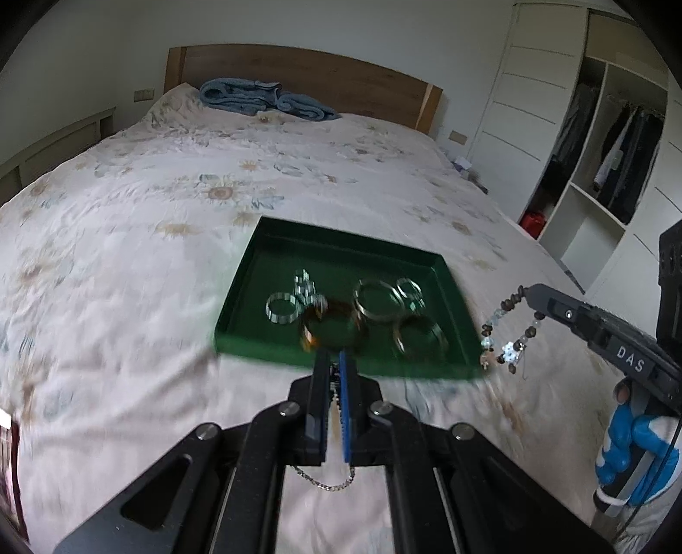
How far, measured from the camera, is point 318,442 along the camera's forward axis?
67 mm

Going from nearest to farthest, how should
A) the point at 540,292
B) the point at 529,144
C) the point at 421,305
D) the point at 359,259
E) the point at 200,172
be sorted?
1. the point at 540,292
2. the point at 421,305
3. the point at 359,259
4. the point at 200,172
5. the point at 529,144

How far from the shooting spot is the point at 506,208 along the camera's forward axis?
1.587 meters

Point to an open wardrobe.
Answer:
(599, 167)

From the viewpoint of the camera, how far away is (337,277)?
365 mm

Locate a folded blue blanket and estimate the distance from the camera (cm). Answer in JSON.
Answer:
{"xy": [261, 98], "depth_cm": 109.3}

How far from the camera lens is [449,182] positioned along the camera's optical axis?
101.1cm

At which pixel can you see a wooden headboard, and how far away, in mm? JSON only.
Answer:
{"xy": [317, 72], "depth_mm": 1295}

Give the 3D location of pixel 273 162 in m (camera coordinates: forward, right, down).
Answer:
(0.672, -0.184, -0.317)

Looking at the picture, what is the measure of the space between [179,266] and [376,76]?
1735mm

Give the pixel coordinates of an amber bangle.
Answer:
[328,325]

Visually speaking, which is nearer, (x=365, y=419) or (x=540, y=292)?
(x=365, y=419)

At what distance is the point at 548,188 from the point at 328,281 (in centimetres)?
188.1

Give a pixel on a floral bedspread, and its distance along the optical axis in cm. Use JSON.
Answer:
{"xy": [166, 211], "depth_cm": 38.5}

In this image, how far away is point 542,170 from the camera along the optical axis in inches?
48.48

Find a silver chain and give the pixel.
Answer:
(328, 481)

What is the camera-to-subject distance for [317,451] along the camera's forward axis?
0.211 ft

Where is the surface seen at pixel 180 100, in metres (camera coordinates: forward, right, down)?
(0.962, -0.822, -0.924)

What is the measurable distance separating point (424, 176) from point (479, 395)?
87.8 cm

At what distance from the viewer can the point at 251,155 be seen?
69.2 cm

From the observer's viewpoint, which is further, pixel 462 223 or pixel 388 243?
pixel 462 223

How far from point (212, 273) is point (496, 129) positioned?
2.193 metres

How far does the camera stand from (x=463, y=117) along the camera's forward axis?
5.493ft
